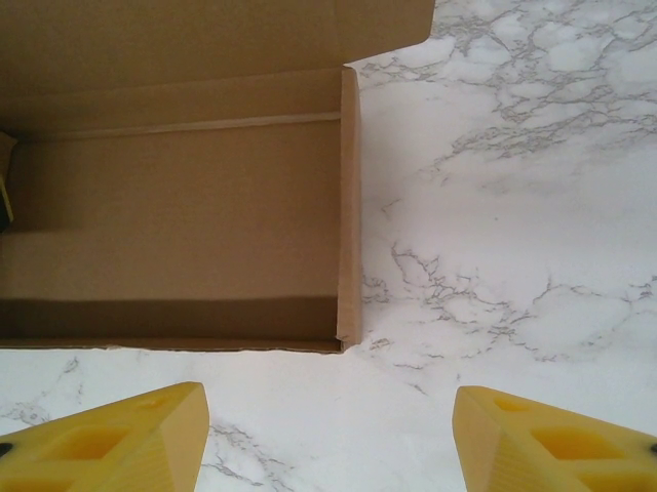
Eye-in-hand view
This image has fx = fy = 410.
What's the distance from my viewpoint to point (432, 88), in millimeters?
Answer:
277 mm
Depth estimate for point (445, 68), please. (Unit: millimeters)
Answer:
279 mm
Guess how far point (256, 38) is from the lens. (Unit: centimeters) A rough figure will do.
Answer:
20 cm
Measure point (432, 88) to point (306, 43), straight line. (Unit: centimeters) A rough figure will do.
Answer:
11 cm
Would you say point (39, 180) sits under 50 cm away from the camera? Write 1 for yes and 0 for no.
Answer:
1
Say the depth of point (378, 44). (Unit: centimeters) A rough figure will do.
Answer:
20 cm
